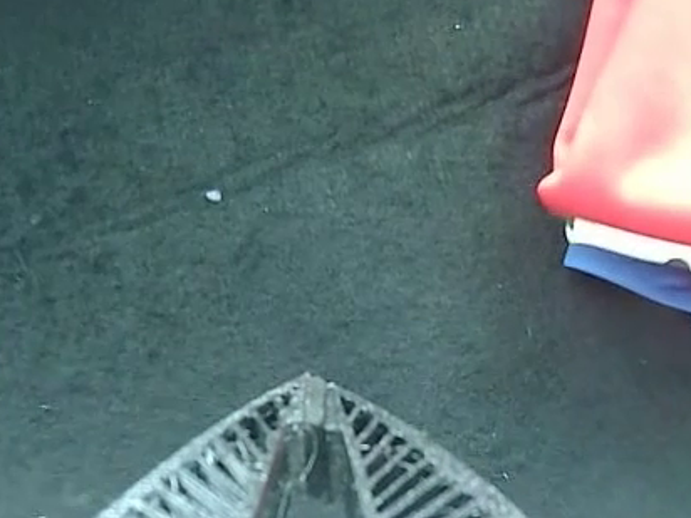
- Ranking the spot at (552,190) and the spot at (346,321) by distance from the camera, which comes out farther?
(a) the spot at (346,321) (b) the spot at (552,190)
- (a)
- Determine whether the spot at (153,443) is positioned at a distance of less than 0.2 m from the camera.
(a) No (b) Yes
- (a)
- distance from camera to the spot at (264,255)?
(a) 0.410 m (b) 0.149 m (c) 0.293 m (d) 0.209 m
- (c)
